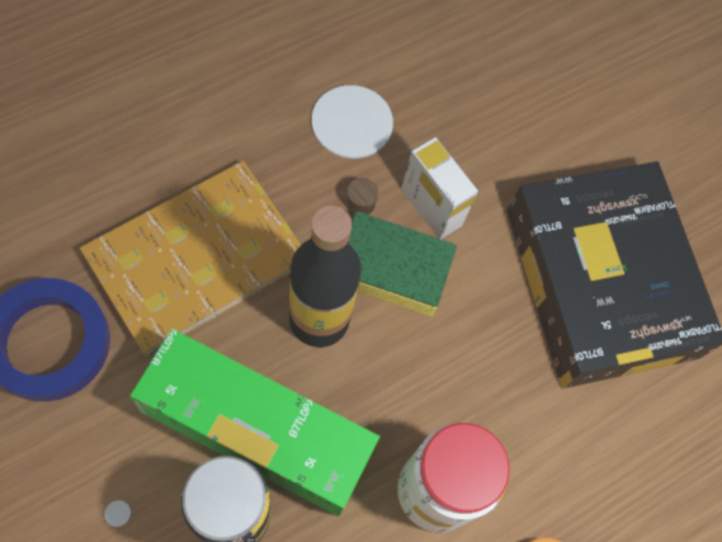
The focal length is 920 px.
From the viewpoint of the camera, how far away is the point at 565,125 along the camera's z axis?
1.008 metres

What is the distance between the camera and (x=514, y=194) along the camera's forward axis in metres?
0.972

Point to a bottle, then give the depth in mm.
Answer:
(324, 281), 745 mm

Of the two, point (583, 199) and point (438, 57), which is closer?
point (583, 199)

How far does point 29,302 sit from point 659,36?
0.750 m

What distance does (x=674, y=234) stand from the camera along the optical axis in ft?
2.957

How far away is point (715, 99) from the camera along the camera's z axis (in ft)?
3.400

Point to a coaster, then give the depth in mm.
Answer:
(352,122), 982 mm

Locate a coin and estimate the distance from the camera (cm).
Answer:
(117, 513), 82.2 cm

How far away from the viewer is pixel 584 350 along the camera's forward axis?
33.46 inches

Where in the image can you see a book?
(193,257)

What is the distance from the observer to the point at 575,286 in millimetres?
873

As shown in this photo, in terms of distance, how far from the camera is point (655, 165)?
3.043 feet

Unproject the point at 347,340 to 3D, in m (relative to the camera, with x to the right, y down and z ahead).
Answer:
(-0.014, 0.068, 0.899)

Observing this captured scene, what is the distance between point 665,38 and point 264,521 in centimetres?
71.5

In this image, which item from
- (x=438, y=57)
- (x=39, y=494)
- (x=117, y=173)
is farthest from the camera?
(x=438, y=57)

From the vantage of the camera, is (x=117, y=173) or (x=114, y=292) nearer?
(x=114, y=292)

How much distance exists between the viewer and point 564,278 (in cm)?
87.4

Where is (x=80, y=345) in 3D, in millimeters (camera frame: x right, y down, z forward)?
(-267, 71, 875)

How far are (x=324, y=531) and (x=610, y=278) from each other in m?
0.360

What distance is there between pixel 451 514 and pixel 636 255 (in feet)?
1.083
